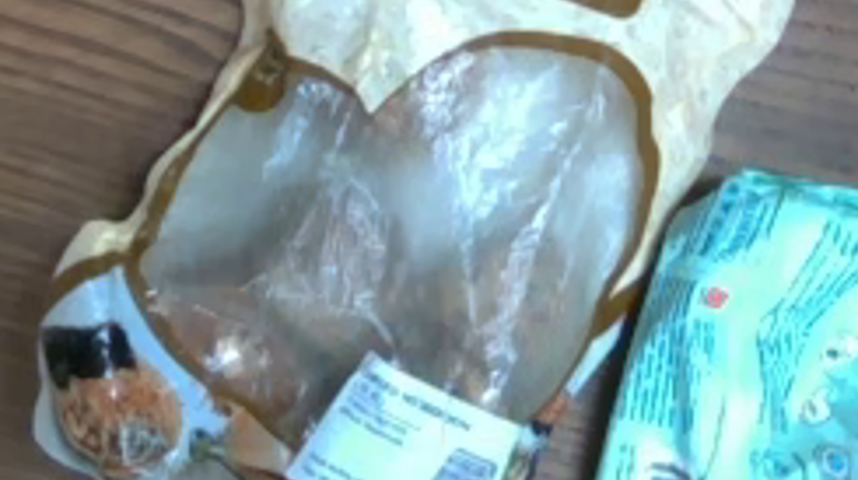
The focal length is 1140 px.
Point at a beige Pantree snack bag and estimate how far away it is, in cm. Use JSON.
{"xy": [327, 331], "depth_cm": 27.6}
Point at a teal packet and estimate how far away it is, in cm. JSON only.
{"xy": [810, 271], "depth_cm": 28.5}
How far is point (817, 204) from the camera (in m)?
0.285
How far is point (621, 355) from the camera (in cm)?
31.3
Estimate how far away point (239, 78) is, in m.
0.283
